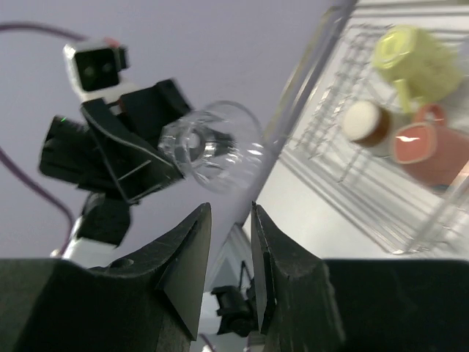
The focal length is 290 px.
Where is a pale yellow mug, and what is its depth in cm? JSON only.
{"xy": [411, 59], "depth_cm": 36.2}
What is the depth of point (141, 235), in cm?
78.5
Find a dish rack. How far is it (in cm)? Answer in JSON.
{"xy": [407, 219], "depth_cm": 44.3}
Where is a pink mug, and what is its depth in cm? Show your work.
Position in the image: (432, 152)
Edges: (408, 173), (451, 130)
Size in the image = sqrt((451 - 408)^2 + (173 - 130)^2) = 61 px
Real size ≈ 6.7 cm
Distance from the camera = focal length * real size / size in the image = 290 * 6.7 / 61 = 31.9 cm
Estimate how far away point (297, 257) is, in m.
0.079
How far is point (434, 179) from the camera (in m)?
0.335
